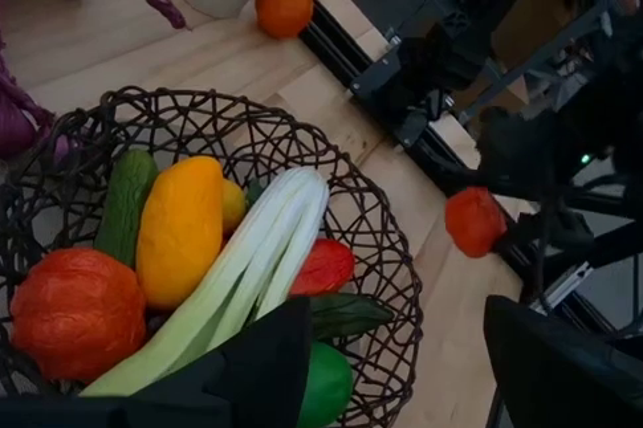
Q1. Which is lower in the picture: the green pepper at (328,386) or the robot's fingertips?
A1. the green pepper at (328,386)

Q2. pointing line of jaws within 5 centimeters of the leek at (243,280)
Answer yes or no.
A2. no

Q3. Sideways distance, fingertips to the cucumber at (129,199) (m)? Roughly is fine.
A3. left by 0.19 meters

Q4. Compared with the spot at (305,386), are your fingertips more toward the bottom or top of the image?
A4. top

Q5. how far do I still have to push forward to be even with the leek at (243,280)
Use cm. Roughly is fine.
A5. about 18 centimeters

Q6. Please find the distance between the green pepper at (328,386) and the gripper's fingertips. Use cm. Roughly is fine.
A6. about 24 centimeters

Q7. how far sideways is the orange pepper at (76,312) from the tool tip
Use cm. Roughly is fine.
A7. left by 17 centimeters

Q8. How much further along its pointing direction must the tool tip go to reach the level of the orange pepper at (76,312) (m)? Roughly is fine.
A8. about 0.11 meters

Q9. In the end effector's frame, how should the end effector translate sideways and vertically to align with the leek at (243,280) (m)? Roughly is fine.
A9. left by 0.10 meters, then down by 0.07 meters

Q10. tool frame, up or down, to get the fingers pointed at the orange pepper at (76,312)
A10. down

